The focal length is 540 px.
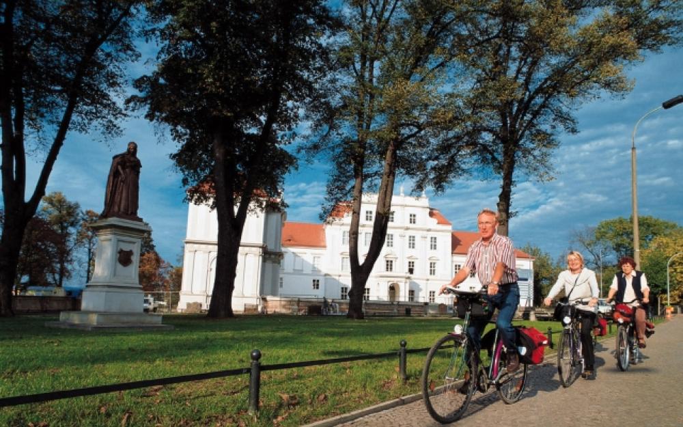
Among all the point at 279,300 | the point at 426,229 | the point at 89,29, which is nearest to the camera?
the point at 89,29

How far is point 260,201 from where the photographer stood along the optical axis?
27.8m

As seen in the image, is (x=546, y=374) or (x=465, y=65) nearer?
(x=546, y=374)

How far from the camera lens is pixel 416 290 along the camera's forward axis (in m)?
77.9

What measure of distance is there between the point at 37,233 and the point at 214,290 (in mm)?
32711

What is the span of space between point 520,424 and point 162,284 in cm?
7220

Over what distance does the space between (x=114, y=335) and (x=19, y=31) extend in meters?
12.4

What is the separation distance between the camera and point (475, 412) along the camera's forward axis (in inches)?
236

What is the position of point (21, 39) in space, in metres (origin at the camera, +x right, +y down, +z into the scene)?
(-10.71, -5.83, 18.12)

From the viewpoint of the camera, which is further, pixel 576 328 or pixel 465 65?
pixel 465 65

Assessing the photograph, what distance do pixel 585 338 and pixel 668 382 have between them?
1.58m

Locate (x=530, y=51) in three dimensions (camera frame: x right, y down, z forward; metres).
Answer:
(8.05, -6.90, 23.08)

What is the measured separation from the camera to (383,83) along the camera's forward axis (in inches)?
908

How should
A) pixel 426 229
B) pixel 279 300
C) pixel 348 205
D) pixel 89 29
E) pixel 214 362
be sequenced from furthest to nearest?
pixel 426 229 > pixel 279 300 > pixel 348 205 > pixel 89 29 > pixel 214 362

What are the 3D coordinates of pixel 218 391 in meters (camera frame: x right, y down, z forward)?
(-1.39, 2.01, 6.11)

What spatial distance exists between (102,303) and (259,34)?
1124 cm

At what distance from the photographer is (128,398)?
5.46m

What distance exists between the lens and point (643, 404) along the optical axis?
6.61 metres

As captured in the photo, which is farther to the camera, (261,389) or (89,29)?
(89,29)

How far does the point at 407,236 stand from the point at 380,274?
287 inches

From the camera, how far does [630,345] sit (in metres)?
10.0

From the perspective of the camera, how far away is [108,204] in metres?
15.0

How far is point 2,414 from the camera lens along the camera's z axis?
4668 mm
